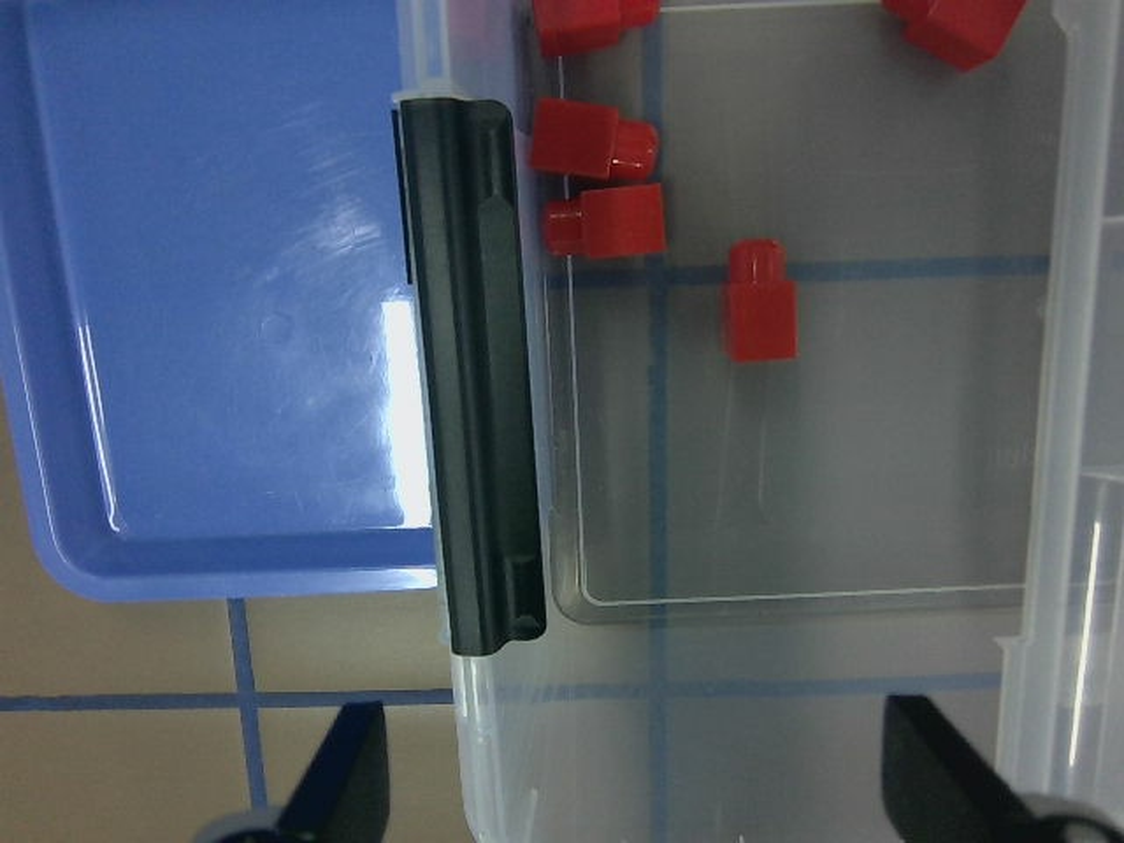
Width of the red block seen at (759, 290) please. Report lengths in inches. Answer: 1.3in.
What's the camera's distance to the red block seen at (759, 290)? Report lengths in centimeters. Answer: 39.4cm.
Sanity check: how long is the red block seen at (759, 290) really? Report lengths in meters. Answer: 0.059m.
